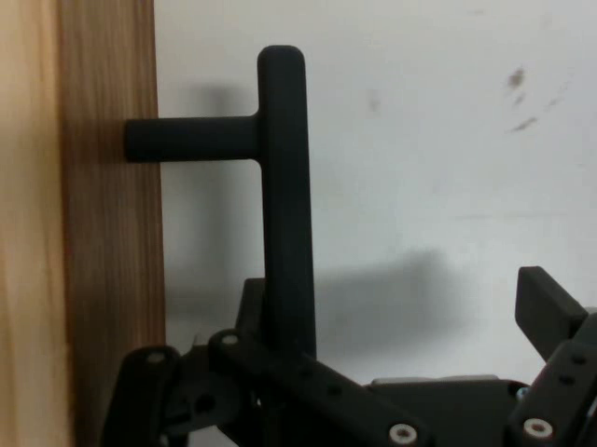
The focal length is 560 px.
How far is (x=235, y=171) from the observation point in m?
0.234

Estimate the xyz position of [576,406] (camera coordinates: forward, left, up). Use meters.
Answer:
(0.099, -0.048, -0.032)

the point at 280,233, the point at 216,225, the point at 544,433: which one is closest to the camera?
the point at 544,433

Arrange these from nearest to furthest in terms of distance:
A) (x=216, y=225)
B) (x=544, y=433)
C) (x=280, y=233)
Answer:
(x=544, y=433)
(x=280, y=233)
(x=216, y=225)

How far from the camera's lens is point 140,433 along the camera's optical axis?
98 mm

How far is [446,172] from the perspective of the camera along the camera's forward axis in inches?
9.30

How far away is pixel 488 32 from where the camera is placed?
0.237m

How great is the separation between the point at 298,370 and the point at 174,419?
2.9 cm

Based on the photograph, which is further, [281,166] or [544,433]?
[281,166]

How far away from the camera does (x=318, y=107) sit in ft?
0.772

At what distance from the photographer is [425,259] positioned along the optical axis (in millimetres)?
236

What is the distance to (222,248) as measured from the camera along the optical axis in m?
0.233

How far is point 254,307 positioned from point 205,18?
0.443ft

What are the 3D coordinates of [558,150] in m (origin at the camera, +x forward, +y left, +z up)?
(0.238, -0.108, 0.030)

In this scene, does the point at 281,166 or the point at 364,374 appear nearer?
the point at 281,166

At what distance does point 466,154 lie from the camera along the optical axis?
0.237 meters

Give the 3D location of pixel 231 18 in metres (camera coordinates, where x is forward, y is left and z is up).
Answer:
(0.234, 0.028, 0.085)

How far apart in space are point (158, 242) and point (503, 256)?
141mm

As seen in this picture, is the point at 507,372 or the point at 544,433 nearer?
the point at 544,433

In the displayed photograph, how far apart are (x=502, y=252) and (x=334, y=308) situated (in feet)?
0.242

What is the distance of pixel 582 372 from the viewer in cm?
10.9

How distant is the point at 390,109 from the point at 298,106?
8.4 centimetres

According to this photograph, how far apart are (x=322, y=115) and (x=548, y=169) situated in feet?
0.319
